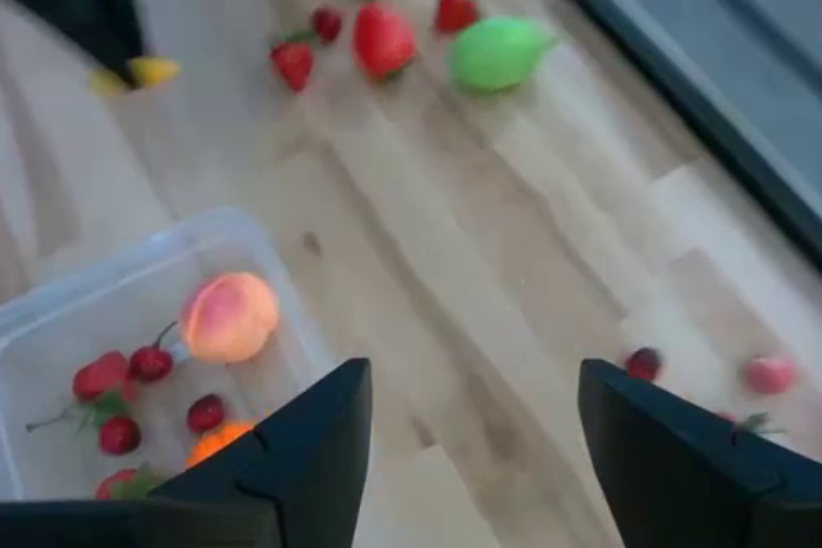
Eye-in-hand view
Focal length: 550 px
<question>Find the left/right offset of the pink-orange ball @ (231, 316) relative to the tips of the gripper.
a: left 0.13 metres
b: right 0.13 metres</question>
<answer>a</answer>
<question>How far forward along the gripper's axis does the pink-orange ball @ (231, 316) sit relative to the gripper's fingertips?
a: 0.38 metres
b: 0.18 metres</question>
<answer>b</answer>
